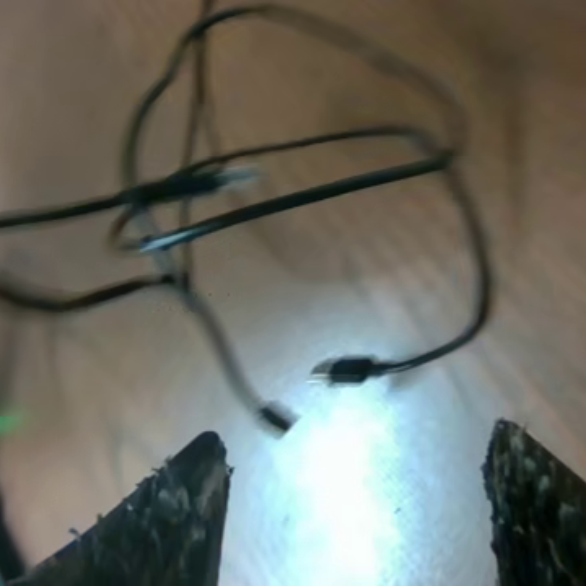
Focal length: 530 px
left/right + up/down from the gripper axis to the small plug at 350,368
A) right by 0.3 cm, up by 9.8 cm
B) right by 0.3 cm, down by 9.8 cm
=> B
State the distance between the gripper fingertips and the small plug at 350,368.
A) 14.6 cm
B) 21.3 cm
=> B
